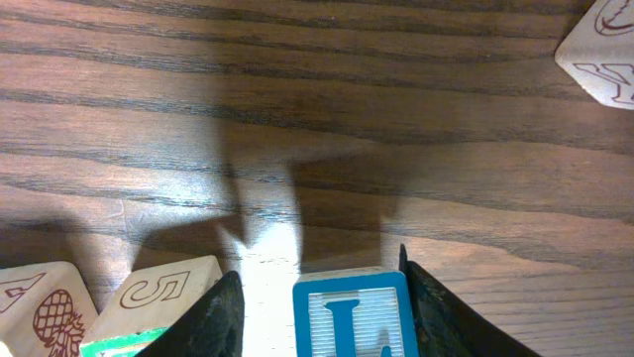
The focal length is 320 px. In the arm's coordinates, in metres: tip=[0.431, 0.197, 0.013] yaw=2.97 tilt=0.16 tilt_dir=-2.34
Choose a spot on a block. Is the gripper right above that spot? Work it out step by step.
Block: pixel (47, 306)
Going straight down, the gripper lands at: (313, 295)
Offset right in the picture ≈ -0.077 m
Offset up in the picture ≈ -0.002 m
Picture right, in the arm's axes = (cos(yaw), sin(yaw)) = (cos(2.97), sin(2.97)) = (-0.985, 0.171)
Picture up, in the arm's axes = (-sin(yaw), cos(yaw)) = (-0.171, -0.985)
Move = offset right · picture right + offset up · picture up = -0.077 · (-0.985, 0.171) + (-0.002) · (-0.171, -0.985) = (0.076, -0.011) m
Target = tip + move = (0.431, 0.197) + (0.076, -0.011) = (0.507, 0.186) m
Length of the move = √(0.076² + (-0.011)²) = 0.077 m
Lined up (within 0.02 m)? 0.077 ≥ 0.02, so no
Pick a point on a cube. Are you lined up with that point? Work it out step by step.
Cube: pixel (161, 289)
Going straight down, the gripper lands at: (313, 295)
Offset right in the picture ≈ -0.045 m
Offset up in the picture ≈ 0.001 m
Picture right, in the arm's axes = (cos(yaw), sin(yaw)) = (cos(2.97), sin(2.97)) = (-0.985, 0.171)
Picture up, in the arm's axes = (-sin(yaw), cos(yaw)) = (-0.171, -0.985)
Move = offset right · picture right + offset up · picture up = -0.045 · (-0.985, 0.171) + 0.001 · (-0.171, -0.985) = (0.044, -0.009) m
Target = tip + move = (0.431, 0.197) + (0.044, -0.009) = (0.475, 0.188) m
Length of the move = √(0.044² + (-0.009)²) = 0.045 m
Lined up (within 0.02 m)? 0.045 ≥ 0.02, so no
